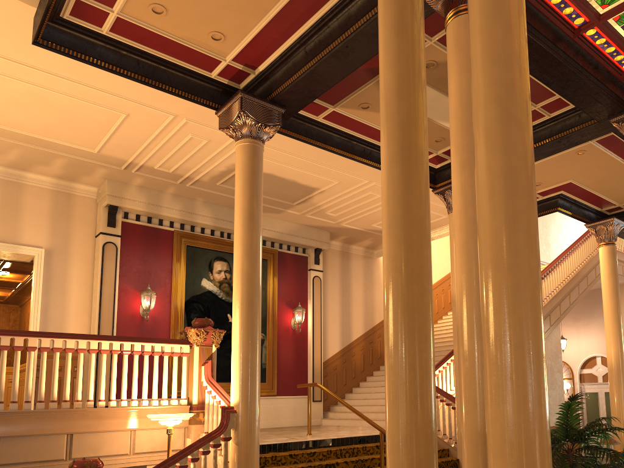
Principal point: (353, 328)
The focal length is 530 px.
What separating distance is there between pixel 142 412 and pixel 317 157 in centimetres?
516

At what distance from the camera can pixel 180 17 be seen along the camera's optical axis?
222 inches

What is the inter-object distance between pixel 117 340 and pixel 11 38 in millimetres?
3655

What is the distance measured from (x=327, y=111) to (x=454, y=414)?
5384mm

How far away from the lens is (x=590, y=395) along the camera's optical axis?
1835 cm

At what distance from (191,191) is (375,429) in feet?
19.7

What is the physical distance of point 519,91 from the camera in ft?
10.2

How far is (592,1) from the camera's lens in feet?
18.1

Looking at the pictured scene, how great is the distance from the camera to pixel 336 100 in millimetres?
7285

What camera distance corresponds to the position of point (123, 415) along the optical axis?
655 centimetres

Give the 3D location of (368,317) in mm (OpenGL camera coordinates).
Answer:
(402, 295, -14711)

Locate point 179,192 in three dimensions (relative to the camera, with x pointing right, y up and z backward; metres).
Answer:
(-3.52, 2.72, -10.59)

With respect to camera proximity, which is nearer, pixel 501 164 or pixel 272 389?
pixel 501 164

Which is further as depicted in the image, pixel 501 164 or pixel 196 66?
pixel 196 66

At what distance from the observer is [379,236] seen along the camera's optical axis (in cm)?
1383

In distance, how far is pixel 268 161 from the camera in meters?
9.32

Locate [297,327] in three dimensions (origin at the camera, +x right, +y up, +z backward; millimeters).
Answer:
(-1356, 21, -12819)

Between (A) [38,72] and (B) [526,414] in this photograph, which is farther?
(A) [38,72]

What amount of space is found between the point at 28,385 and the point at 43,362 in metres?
0.29

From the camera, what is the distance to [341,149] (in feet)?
27.0

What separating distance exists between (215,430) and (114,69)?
4.30 meters

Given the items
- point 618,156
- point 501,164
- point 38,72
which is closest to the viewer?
point 501,164

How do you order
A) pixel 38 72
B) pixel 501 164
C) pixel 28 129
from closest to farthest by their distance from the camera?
pixel 501 164 < pixel 38 72 < pixel 28 129
